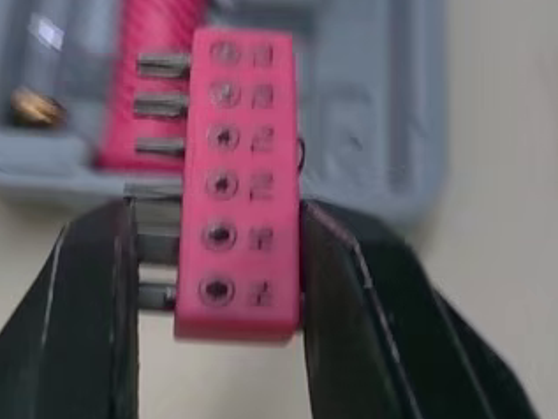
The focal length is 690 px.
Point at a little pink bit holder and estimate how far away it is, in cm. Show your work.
Position in the image: (233, 191)
Endpoints: (183, 183), (297, 187)
Span in the image = sqrt((297 - 183)^2 + (187 - 183)^2) = 114 px
Physical span ≈ 1.6 cm
Depth = focal length * physical span / span in the image = 690 * 1.6 / 114 = 9.7 cm
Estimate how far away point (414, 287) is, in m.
0.070
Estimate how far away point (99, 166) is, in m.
0.171
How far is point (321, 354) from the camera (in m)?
0.081
